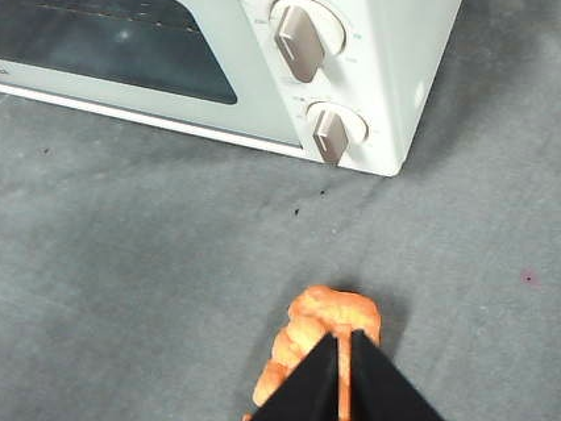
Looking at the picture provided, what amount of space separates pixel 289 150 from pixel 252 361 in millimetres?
137

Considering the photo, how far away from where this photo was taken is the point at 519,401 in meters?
0.315

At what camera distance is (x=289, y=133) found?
0.375 metres

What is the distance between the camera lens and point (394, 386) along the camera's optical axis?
9.5 cm

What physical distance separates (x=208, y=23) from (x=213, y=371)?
20.4 cm

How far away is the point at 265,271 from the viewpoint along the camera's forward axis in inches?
15.40

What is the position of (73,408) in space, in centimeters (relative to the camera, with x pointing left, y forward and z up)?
(12.7, 38.3, -12.2)

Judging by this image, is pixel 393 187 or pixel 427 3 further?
pixel 393 187

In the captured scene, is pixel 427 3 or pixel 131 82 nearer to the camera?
pixel 427 3

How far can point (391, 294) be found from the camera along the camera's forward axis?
362 mm

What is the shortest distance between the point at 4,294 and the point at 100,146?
0.415ft

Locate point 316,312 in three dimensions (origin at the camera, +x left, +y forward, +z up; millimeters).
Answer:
(-20, 335, -58)

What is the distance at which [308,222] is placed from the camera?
15.73 inches

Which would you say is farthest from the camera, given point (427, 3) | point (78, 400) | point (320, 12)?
point (78, 400)

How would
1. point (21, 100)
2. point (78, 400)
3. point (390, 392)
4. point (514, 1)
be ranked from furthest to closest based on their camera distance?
point (21, 100)
point (514, 1)
point (78, 400)
point (390, 392)

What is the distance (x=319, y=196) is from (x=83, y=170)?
188 mm

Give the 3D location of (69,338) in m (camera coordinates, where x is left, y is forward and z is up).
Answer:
(0.137, 0.406, -0.084)

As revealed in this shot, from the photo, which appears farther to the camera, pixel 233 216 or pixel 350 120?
pixel 233 216

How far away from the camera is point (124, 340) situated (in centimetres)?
39.5

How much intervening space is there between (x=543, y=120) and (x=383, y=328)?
17.9 centimetres

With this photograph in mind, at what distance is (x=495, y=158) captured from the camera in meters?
0.385

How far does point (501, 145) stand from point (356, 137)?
0.387 ft

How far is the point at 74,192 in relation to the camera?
463 mm
